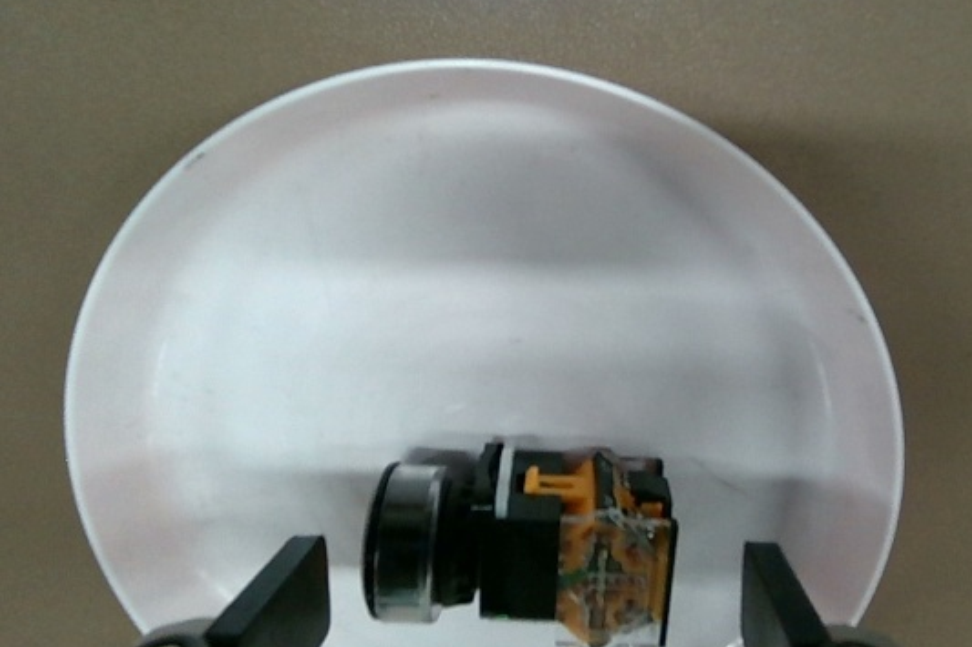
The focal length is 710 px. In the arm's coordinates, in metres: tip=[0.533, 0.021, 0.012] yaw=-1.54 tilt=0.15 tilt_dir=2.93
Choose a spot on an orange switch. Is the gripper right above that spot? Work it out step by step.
Orange switch: at (531, 554)
Going straight down, the gripper lands at: (541, 558)
Error right in the image ≈ -0.001 m
Error up in the image ≈ 0.010 m
Image right, in the arm's axes = (cos(yaw), sin(yaw)) = (cos(-1.54), sin(-1.54)) = (0.031, -1.000)
Image up, in the arm's axes = (-sin(yaw), cos(yaw)) = (1.000, 0.031)
Move = error right · image right + error up · image up = -0.001 · (0.031, -1.000) + 0.010 · (1.000, 0.031) = (0.010, 0.001) m
Target = tip + move = (0.533, 0.021) + (0.010, 0.001) = (0.543, 0.022) m
Distance to move = √(0.010² + 0.001²) = 0.010 m
Lined up (within 0.02 m)? 0.010 < 0.02, so yes
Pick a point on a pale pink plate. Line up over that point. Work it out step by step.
Pale pink plate: at (476, 226)
Going straight down, the gripper lands at: (541, 558)
Error right in the image ≈ -0.013 m
Error up in the image ≈ 0.076 m
Image right, in the arm's axes = (cos(yaw), sin(yaw)) = (cos(-1.54), sin(-1.54)) = (0.031, -1.000)
Image up, in the arm's axes = (-sin(yaw), cos(yaw)) = (1.000, 0.031)
Move = error right · image right + error up · image up = -0.013 · (0.031, -1.000) + 0.076 · (1.000, 0.031) = (0.076, 0.015) m
Target = tip + move = (0.533, 0.021) + (0.076, 0.015) = (0.609, 0.036) m
Distance to move = √(0.076² + 0.015²) = 0.077 m
Lined up before the move (within 0.02 m)? 0.077 ≥ 0.02, so no
